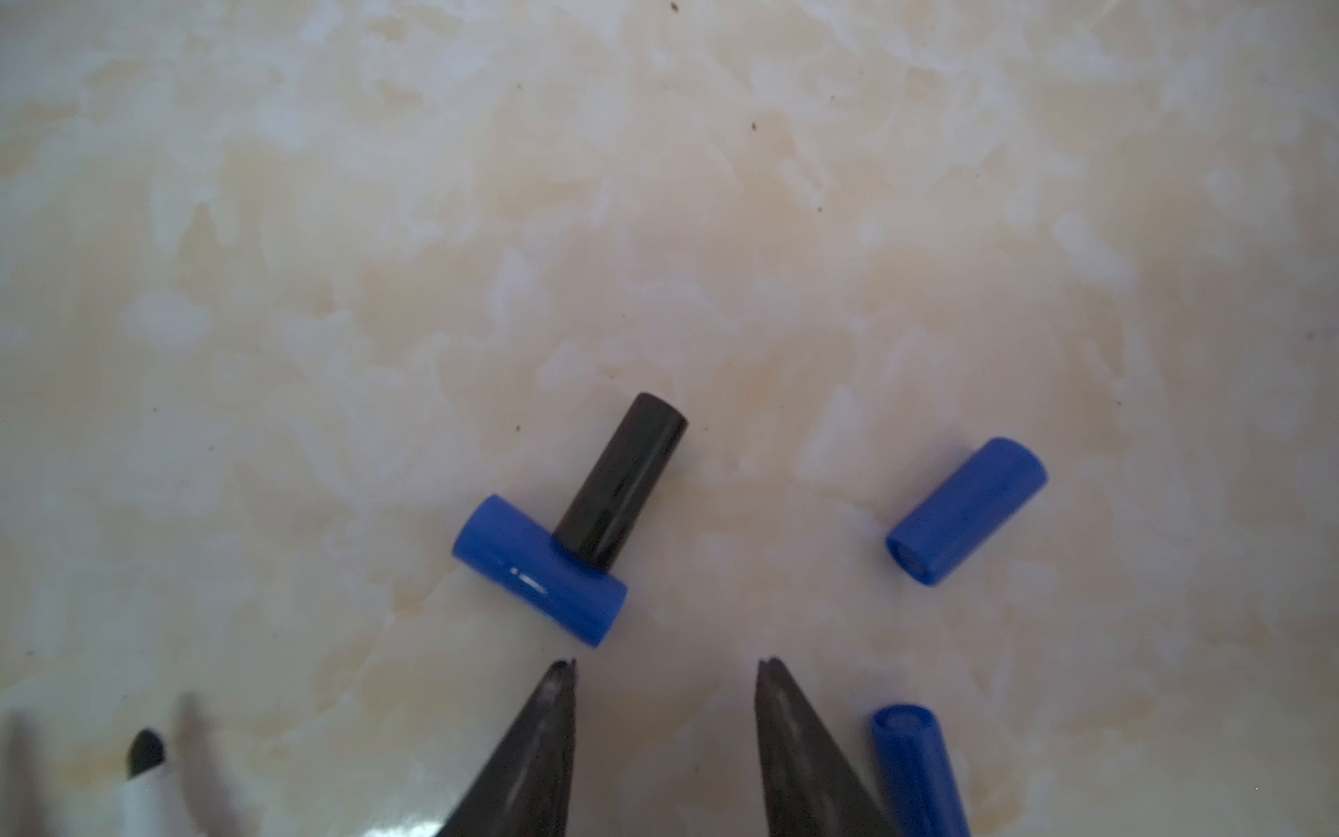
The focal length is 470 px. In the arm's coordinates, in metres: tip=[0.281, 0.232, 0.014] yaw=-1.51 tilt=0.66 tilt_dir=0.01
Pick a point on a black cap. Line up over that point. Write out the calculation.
Black cap: pixel (623, 482)
Where the gripper would land: (658, 676)
Gap right in the image ≈ -0.009 m
Gap up in the image ≈ 0.039 m
Image right, in the arm's axes = (cos(yaw), sin(yaw)) = (cos(-1.51), sin(-1.51)) = (0.061, -0.998)
Image up, in the arm's axes = (-sin(yaw), cos(yaw)) = (0.998, 0.061)
Move = gap right × image right + gap up × image up = -0.009 × (0.061, -0.998) + 0.039 × (0.998, 0.061) = (0.038, 0.011) m
Target = tip + move = (0.281, 0.232) + (0.038, 0.011) = (0.319, 0.243) m
Distance to move = √(0.038² + 0.011²) = 0.040 m
Lined up to begin with (within 0.02 m)? 0.040 ≥ 0.02, so no
